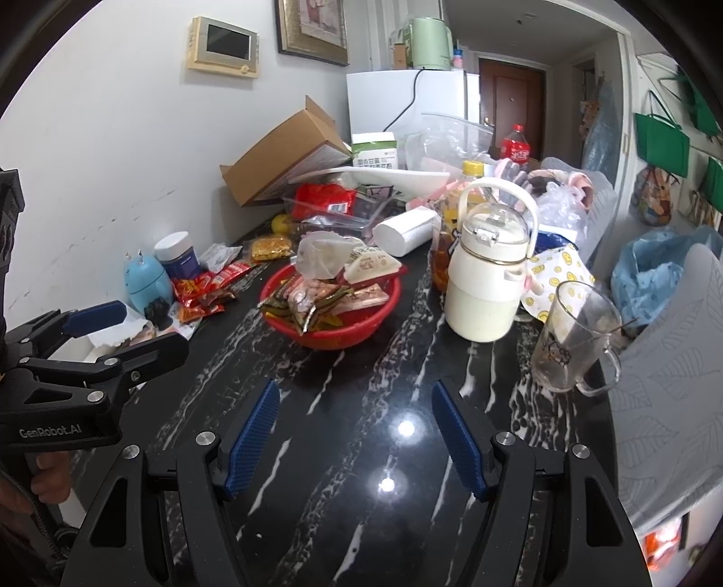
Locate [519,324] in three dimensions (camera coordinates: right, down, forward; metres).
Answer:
(0.237, 0.023, 0.352)

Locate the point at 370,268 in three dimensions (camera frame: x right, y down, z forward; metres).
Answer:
(0.018, -0.048, 0.330)

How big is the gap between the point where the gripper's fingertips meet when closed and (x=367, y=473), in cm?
14.6

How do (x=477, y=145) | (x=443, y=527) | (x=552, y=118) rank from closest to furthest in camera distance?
(x=443, y=527), (x=477, y=145), (x=552, y=118)

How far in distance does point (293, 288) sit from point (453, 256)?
0.186 m

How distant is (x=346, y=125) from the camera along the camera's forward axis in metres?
1.059

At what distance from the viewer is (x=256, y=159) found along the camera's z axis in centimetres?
47.6

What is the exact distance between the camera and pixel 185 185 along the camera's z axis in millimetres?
466

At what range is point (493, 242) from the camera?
0.244m

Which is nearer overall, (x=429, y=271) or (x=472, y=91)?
(x=429, y=271)

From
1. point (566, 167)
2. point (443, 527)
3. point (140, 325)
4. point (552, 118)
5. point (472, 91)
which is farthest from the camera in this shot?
point (552, 118)

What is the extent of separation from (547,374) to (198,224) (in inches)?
26.98

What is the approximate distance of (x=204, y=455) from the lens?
0.214ft

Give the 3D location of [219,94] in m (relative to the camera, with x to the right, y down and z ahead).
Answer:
(-0.321, -0.505, 0.452)

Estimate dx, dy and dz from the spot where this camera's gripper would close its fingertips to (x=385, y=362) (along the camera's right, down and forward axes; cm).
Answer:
(3.4, 2.7, 19.4)

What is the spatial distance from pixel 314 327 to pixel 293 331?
23mm

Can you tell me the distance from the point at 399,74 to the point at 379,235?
75.5cm

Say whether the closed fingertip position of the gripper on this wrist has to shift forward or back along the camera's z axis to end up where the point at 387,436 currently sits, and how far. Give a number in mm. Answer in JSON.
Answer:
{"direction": "forward", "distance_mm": 120}

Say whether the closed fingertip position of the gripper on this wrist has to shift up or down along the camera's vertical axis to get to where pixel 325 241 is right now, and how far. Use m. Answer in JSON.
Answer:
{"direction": "up", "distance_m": 0.105}

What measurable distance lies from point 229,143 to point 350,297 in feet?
1.773

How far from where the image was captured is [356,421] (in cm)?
26.5

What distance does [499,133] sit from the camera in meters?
2.740

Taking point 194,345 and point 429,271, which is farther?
point 429,271

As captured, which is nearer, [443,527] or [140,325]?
[443,527]

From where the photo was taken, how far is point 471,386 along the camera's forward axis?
0.286 m

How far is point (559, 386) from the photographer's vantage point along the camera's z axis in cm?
24.7

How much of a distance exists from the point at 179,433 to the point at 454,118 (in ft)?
2.506
